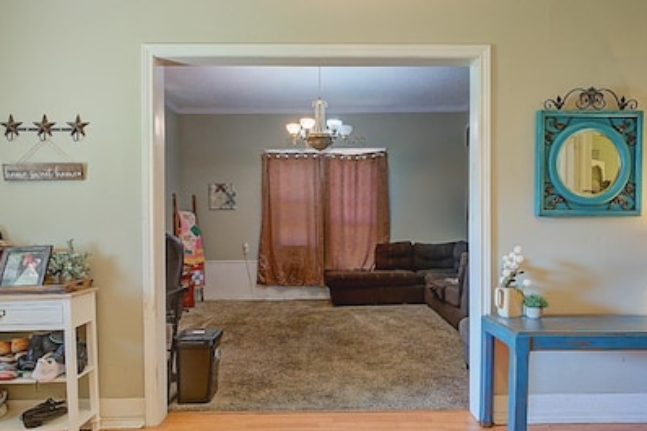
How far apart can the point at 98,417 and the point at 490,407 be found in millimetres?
2195

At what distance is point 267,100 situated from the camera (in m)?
7.15

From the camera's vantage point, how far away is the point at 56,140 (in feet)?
9.84

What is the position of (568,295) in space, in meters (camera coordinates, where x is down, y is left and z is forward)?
(0.46, -1.40, 2.93)

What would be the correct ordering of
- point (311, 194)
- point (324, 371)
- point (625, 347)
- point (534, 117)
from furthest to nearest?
1. point (311, 194)
2. point (324, 371)
3. point (534, 117)
4. point (625, 347)

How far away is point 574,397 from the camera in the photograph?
295 cm

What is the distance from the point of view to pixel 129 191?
2991 millimetres

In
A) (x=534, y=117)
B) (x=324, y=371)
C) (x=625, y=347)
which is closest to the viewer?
(x=625, y=347)

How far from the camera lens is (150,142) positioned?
9.77 ft

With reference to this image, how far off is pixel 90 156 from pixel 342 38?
1.57m

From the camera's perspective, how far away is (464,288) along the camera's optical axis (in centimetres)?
519

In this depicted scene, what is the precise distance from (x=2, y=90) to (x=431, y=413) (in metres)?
3.08

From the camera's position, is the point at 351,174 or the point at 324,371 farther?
the point at 351,174

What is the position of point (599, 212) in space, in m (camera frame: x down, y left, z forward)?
(-0.02, -1.57, 2.91)

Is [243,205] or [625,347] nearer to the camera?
[625,347]

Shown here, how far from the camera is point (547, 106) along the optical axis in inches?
115

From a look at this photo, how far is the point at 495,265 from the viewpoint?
2952mm

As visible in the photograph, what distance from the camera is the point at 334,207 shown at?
773cm

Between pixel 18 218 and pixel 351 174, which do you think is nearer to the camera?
pixel 18 218

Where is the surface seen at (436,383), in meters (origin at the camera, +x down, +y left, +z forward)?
(1.18, -0.80, 3.64)

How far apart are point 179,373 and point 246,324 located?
2.59m

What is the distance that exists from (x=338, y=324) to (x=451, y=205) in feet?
9.84

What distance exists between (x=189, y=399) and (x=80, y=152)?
163cm
